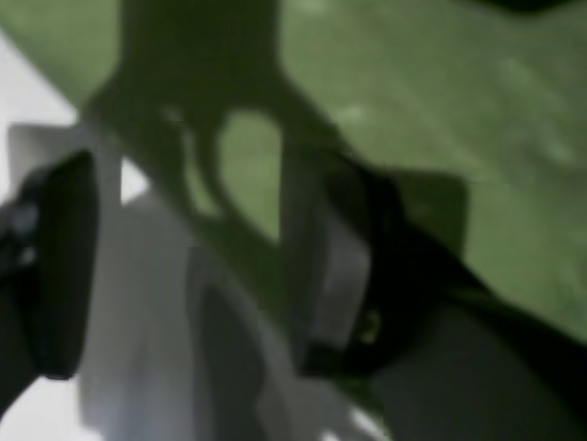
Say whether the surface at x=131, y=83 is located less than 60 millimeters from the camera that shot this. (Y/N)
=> N
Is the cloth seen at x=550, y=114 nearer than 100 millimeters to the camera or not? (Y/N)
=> N
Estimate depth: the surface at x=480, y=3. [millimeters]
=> 138
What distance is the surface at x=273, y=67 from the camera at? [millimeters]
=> 146
